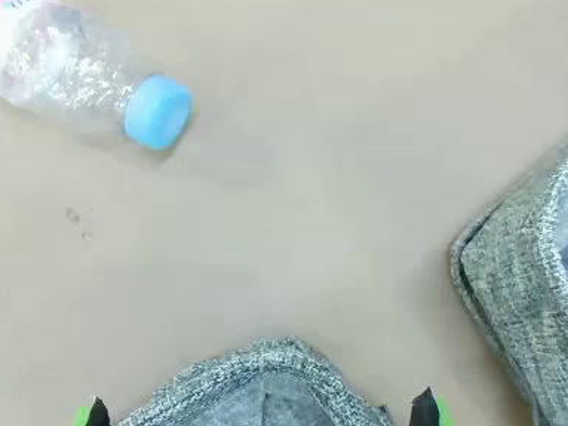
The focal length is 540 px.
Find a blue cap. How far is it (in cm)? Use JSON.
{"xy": [159, 104], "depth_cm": 22.3}
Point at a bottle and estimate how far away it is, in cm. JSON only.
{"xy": [37, 49], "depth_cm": 22.8}
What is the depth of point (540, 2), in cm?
23.4
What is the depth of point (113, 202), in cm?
25.9
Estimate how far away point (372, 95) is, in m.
0.244
